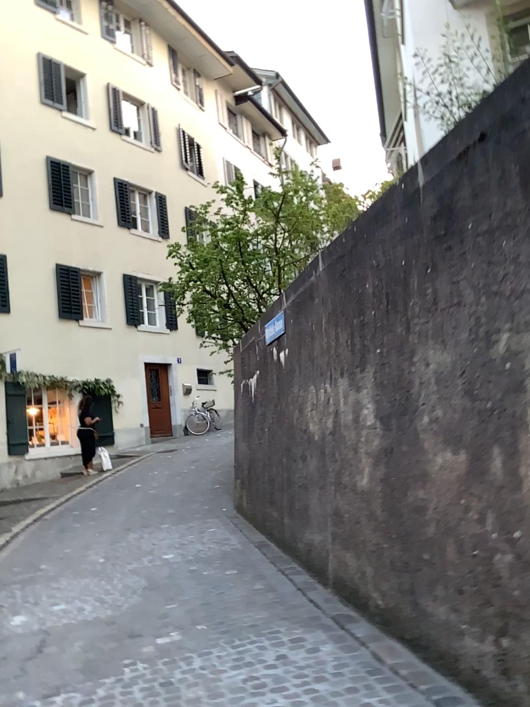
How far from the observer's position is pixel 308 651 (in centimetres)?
389

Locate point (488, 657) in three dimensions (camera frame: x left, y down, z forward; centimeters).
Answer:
(-93, 126, 300)

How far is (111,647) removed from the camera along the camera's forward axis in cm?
432

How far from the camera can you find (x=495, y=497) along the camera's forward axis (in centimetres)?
299

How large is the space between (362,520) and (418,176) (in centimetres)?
211

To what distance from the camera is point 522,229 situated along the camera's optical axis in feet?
9.23

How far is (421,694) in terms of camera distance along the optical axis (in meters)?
3.21

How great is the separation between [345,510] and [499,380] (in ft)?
6.75

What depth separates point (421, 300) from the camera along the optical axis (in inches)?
145

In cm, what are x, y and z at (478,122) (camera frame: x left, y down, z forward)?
(-93, -100, 310)

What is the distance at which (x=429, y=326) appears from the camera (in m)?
3.62

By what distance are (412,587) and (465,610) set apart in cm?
57

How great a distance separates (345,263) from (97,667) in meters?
2.94

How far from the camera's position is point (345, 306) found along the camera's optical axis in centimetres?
485

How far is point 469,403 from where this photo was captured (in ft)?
10.6

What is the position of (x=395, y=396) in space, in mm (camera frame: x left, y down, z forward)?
(-730, 243, 4009)

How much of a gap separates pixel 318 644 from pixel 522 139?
2.81 metres
